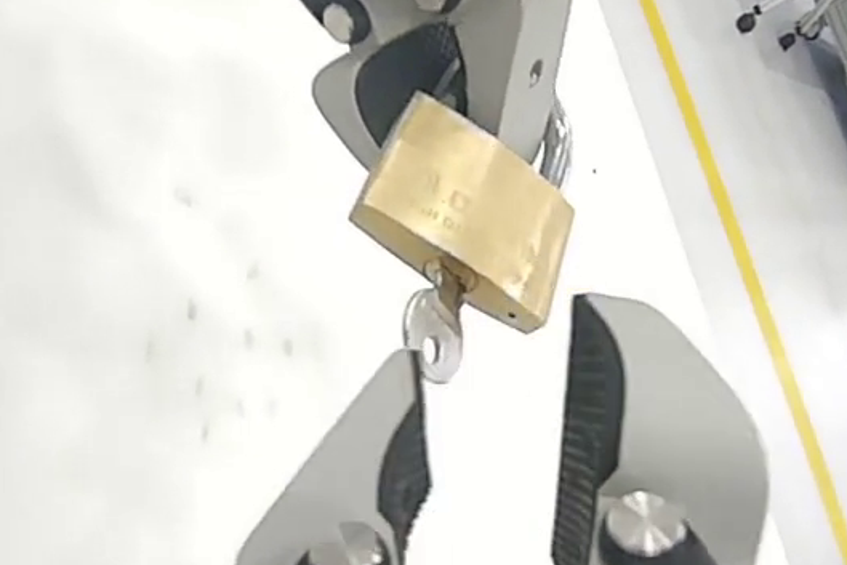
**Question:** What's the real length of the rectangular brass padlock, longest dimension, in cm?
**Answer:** 4.1 cm

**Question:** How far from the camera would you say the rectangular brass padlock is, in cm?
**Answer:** 14.4 cm

